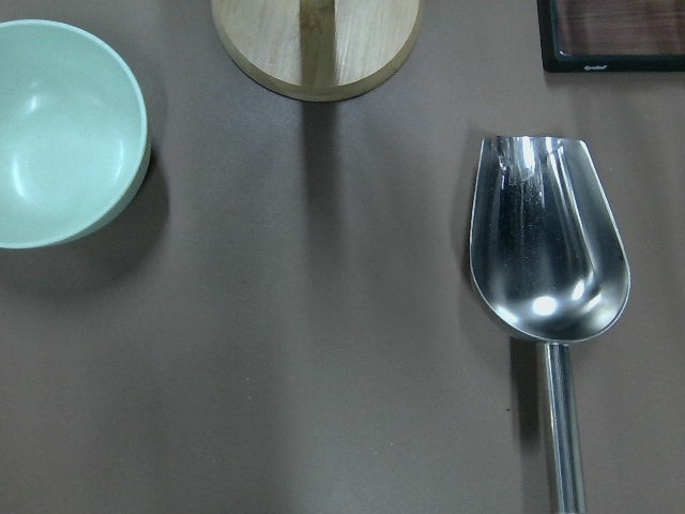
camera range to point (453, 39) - 0.36 metres
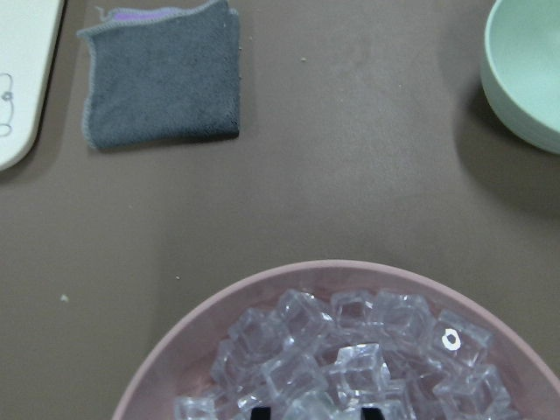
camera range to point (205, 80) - 0.32 metres
